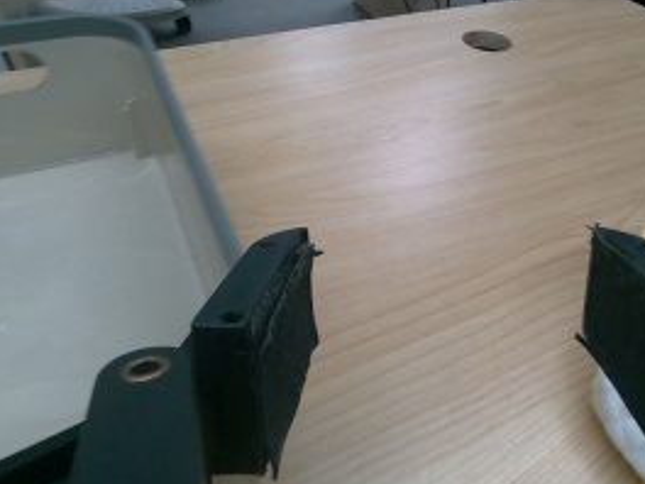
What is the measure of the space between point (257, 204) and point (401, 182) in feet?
0.306

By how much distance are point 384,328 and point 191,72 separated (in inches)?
11.73

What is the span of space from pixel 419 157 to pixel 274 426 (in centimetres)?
30.7

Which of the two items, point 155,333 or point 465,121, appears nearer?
point 155,333

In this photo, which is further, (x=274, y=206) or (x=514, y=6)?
(x=514, y=6)

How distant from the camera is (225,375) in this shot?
0.072 meters

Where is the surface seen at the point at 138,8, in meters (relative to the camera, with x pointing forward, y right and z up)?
(1.708, -0.558, 0.718)

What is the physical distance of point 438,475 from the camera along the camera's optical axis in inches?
8.24

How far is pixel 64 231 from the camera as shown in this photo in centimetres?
31.3

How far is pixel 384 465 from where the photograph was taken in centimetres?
21.4

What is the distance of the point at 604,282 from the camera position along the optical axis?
0.085m

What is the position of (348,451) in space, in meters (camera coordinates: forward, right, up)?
(0.219, 0.011, -0.086)

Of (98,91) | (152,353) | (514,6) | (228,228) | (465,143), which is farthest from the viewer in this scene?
(514,6)

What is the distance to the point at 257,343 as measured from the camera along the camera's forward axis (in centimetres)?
7.3

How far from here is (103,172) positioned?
0.348 metres

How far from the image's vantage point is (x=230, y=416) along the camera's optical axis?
0.074 metres

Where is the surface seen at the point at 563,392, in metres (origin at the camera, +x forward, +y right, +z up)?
(0.232, 0.111, -0.070)

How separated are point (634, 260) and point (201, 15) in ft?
6.639

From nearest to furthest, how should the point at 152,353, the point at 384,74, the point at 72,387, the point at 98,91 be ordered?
the point at 152,353, the point at 72,387, the point at 98,91, the point at 384,74

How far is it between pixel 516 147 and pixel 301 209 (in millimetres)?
167

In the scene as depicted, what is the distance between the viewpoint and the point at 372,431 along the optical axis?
0.737 feet

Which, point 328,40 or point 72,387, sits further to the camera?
point 328,40

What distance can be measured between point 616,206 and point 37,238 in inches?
13.58
